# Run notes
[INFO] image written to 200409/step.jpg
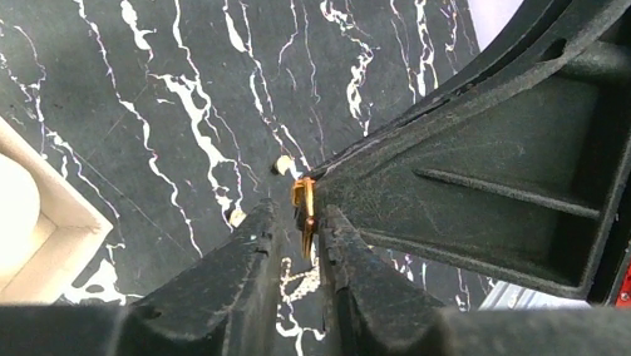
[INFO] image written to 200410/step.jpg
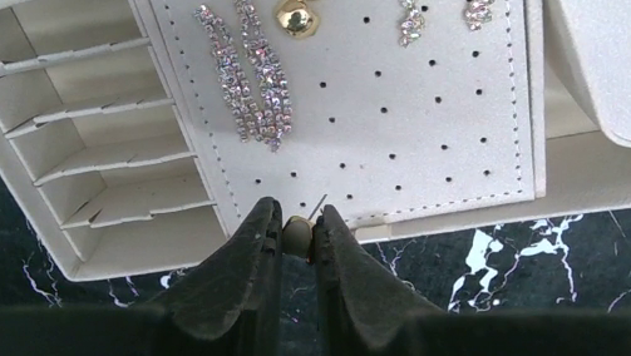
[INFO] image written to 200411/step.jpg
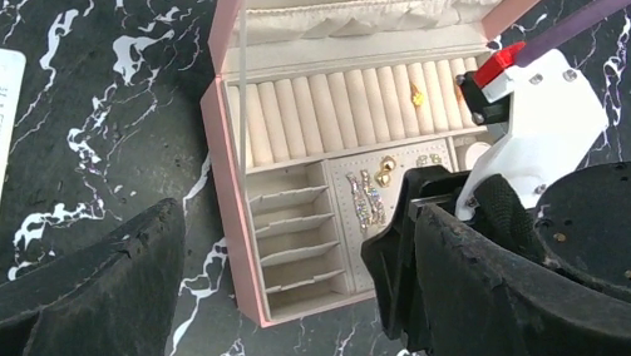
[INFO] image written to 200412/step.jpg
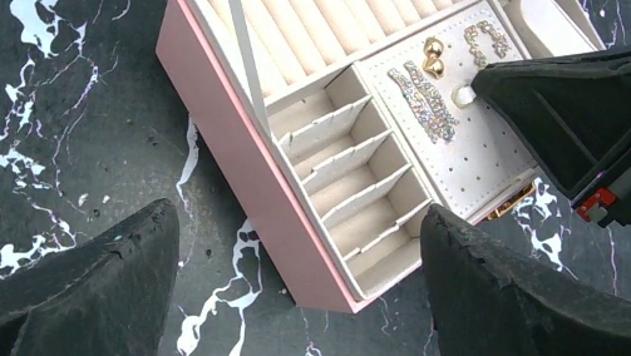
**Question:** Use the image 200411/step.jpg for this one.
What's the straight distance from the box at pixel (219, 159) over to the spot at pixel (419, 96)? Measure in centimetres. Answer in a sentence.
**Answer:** My estimate is 16.3 cm.

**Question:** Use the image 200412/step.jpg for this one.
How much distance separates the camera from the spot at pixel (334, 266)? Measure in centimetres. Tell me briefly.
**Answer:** Roughly 24.6 cm.

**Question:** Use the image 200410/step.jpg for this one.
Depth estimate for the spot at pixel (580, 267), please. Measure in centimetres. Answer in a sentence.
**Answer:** The camera is 30.2 cm from the spot at pixel (580, 267).

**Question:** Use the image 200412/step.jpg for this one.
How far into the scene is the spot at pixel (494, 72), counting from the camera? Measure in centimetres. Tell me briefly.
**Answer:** Estimated at 27.9 cm.

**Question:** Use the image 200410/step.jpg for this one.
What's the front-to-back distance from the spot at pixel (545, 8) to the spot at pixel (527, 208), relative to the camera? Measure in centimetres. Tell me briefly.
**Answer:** Estimated 3.2 cm.

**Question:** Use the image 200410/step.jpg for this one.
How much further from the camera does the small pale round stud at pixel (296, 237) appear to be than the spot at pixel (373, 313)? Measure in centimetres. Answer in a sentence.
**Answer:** The gap is 5.7 cm.

